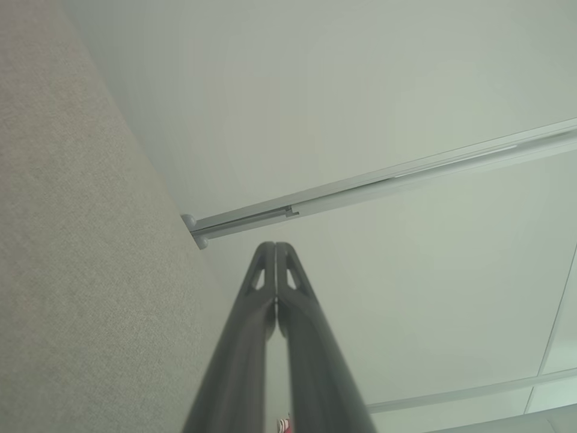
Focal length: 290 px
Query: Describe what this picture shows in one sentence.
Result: A dark gripper points toward large white panels edged with metal rails, with a plain speckled beige-grey surface on the left.
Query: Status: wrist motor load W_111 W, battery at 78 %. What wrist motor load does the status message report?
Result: W_111 W
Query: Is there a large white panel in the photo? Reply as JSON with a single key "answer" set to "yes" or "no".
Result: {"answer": "yes"}
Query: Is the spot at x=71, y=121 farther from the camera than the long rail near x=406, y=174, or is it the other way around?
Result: The farther one is the long rail near x=406, y=174.
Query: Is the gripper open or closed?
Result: The gripper is closed.
